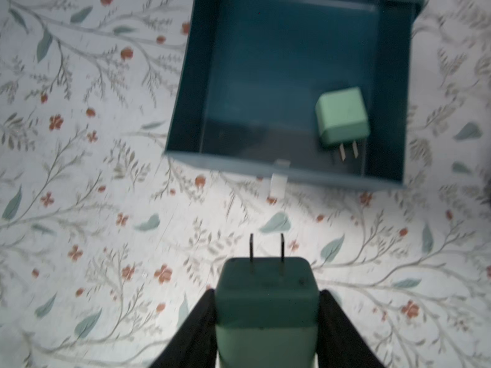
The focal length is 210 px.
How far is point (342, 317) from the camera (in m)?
0.08
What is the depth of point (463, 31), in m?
0.24
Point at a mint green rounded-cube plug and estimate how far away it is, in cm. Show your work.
Position in the image: (343, 126)
Edges: (337, 90), (346, 142)
Size in the image = √((346 − 337)² + (142 − 90)²) = 53 px
Physical size ≈ 4.7 cm
Distance from the camera = focal length × physical size ÷ size in the image = 210 × 4.7 ÷ 53 = 18.6 cm
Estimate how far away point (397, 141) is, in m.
0.17
